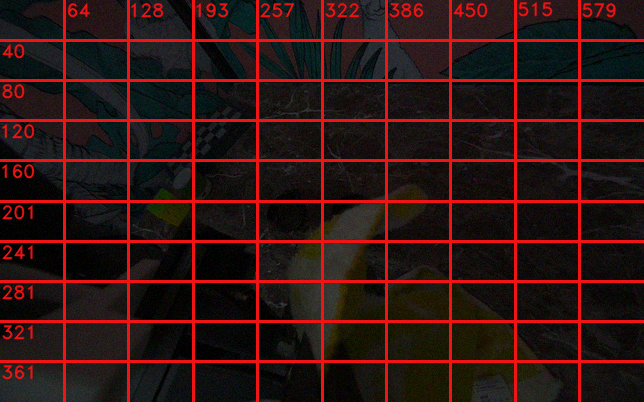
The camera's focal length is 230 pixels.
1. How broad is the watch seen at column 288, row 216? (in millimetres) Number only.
72
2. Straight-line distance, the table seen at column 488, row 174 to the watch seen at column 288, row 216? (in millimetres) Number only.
308
